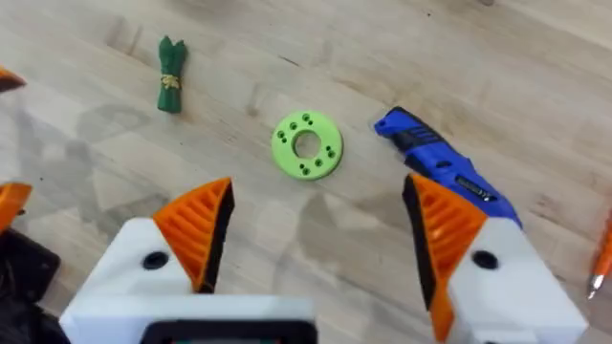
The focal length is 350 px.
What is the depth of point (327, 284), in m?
0.440
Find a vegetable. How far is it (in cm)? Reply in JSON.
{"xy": [170, 75], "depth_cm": 46.7}
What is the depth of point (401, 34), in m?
0.462
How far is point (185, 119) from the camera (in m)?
0.477
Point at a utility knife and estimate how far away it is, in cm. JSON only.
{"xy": [430, 158], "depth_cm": 40.4}
